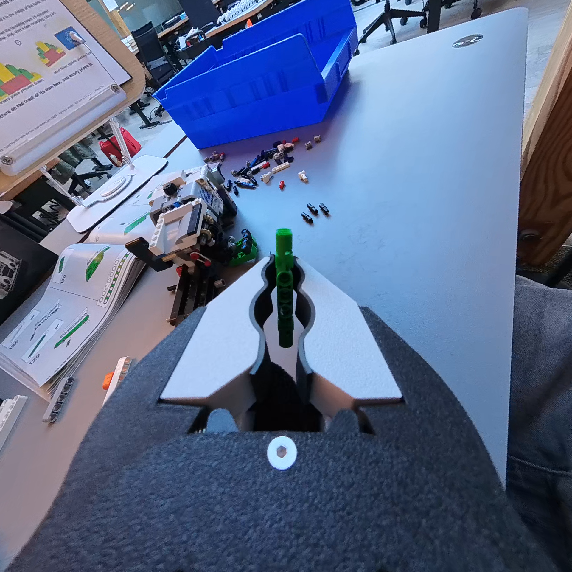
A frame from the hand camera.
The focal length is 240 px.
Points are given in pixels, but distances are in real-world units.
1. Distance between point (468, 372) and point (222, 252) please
20.9 centimeters.
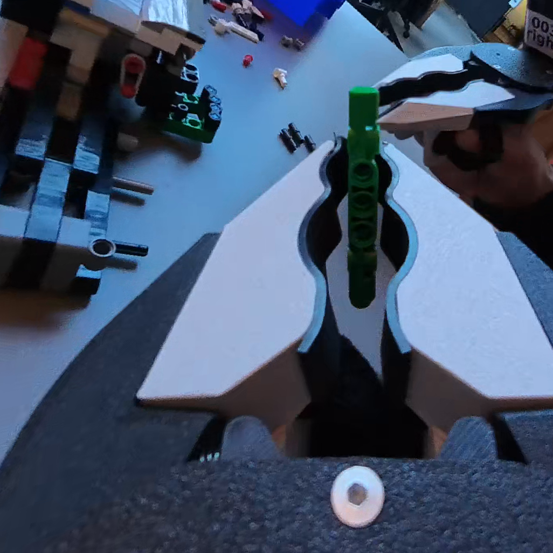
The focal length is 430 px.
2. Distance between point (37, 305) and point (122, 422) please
10.1 centimeters.
